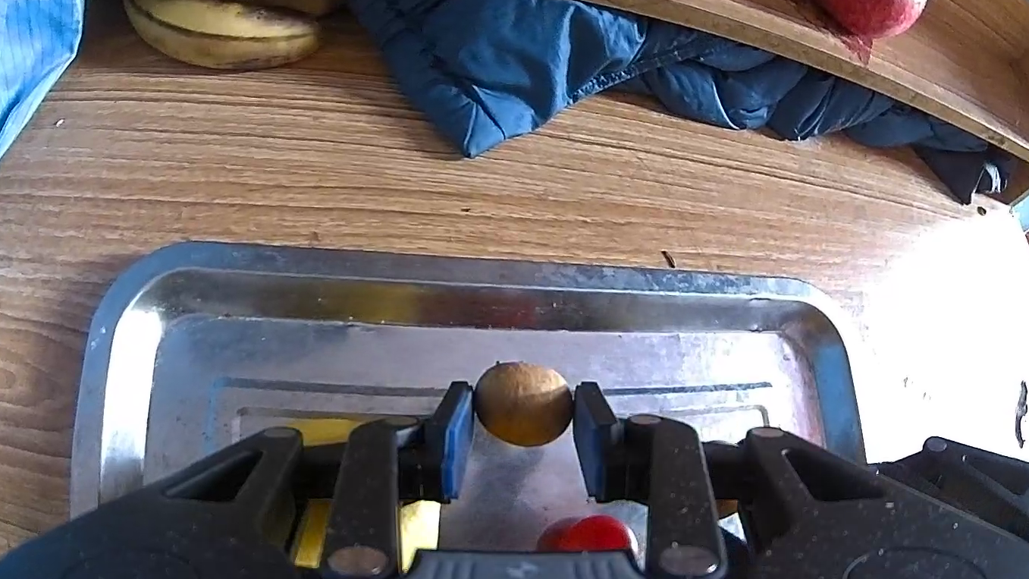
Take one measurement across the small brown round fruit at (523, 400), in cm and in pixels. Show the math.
Physical size ≈ 2.3 cm
Edge pixels: (523, 362), (523, 447)
Size in the image = 447 - 362 = 85 px
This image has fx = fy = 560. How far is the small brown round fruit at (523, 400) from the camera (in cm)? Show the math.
Distance = focal length · physical size / size in the image = 560 · 2.3 / 85 = 15.2 cm
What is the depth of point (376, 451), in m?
0.09
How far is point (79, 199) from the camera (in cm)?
17.6
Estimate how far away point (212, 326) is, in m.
0.17
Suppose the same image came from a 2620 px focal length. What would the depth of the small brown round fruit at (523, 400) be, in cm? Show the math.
Distance = focal length · physical size / size in the image = 2620 · 2.3 / 85 = 70.9 cm
